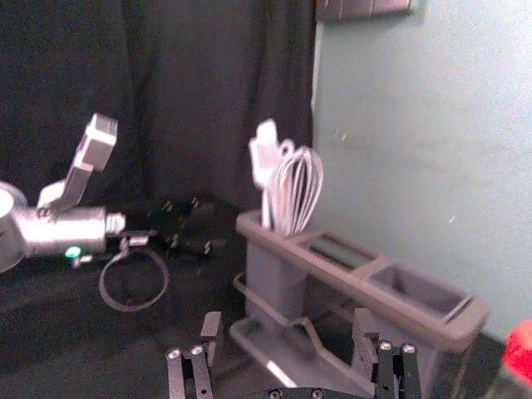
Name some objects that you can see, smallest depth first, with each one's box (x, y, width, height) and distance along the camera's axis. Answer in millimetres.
1. gray utensil holder: [236, 212, 253, 185]; 346 mm
2. black curtain: [0, 0, 314, 207]; 811 mm

